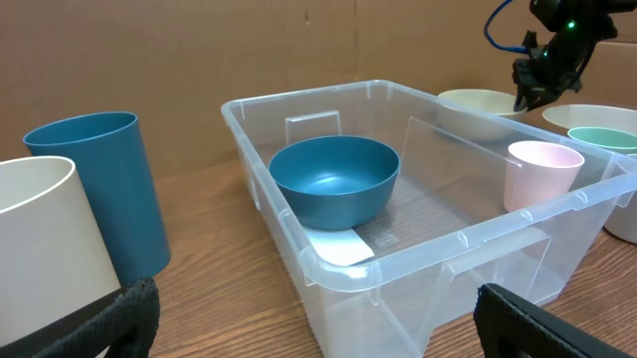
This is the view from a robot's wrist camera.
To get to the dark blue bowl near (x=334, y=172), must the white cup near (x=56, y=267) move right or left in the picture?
right
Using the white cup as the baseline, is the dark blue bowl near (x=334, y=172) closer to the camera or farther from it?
farther
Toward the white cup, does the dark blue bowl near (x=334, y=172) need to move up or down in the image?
down
